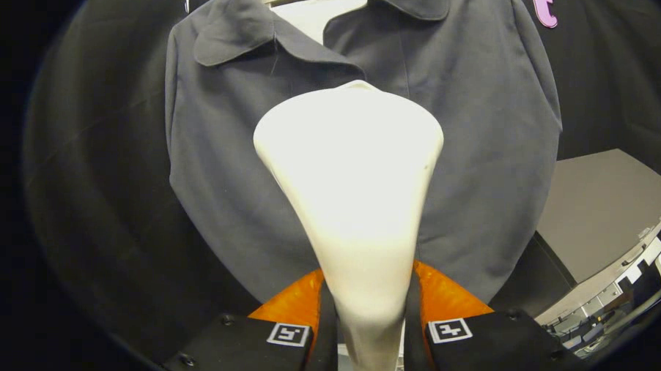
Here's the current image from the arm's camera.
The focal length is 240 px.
Does the jacket located at (223, 172) appear closer to the camera than the steamer located at (350, 186) in this picture?
=> no
how far is pixel (410, 83) from the steamer located at (350, 186) in real life
Measure in millimeters.
=> Approximately 129 mm.
How do pixel (410, 83) and pixel (238, 165) compare, which is closer to the camera?
=> Pixel (410, 83) is nearer the lens.
What is the distance between the camera and pixel (469, 64)? Measure in millimeters.
=> I'd estimate 160 mm.
What's the length of the vector from the jacket located at (223, 172) to pixel (517, 232)? Measure in millimeters.
=> Estimated: 351 mm.
Tell me the distance from the camera to pixel (446, 226). Measure in millimeters.
=> It's roughly 238 mm from the lens.
does pixel (372, 21) sit further than 94 mm away from the lens
=> yes
Range to pixel (289, 229)? Measure in millimeters.
=> Depth: 239 mm.
